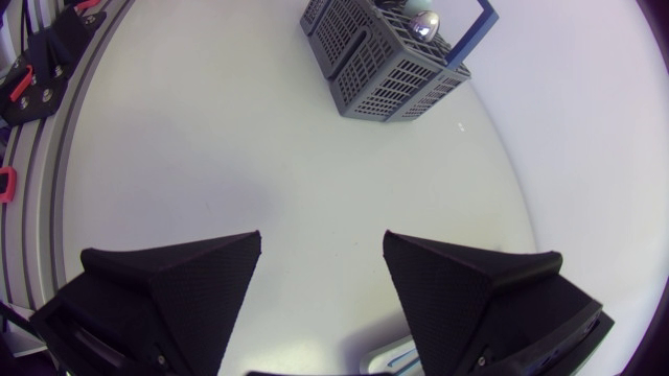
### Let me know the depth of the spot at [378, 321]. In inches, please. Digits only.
7.6

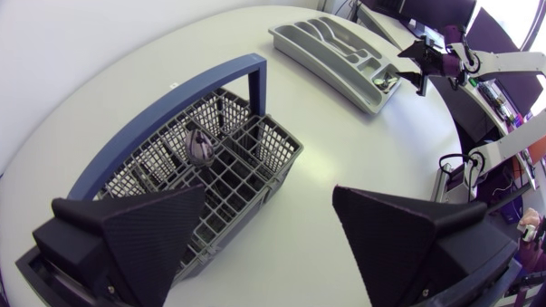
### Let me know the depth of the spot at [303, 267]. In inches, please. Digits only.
10.8

